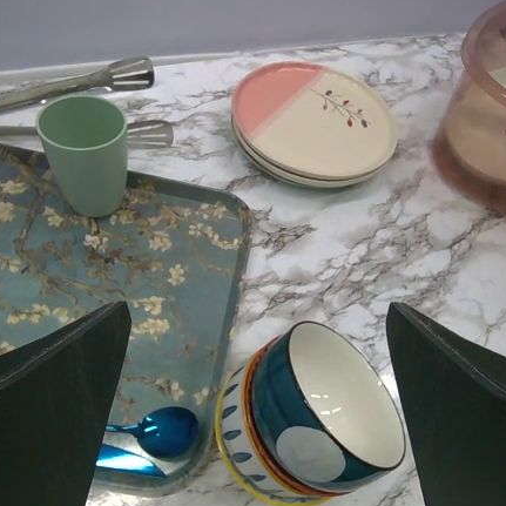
[request] Are my fingertips within 0.16 metres of the blue spoon seen at (164, 434)? True or false?
[reply] False
[request] Distance from the jaw tips to the bowl seen at (326, 420) along the approach axis? Answer in m. Just the number.
[reply] 0.016
[request] Side offset from my fingertips to the bowl seen at (326, 420)? Answer in m. Just the number. Positive means left.
[reply] -0.036
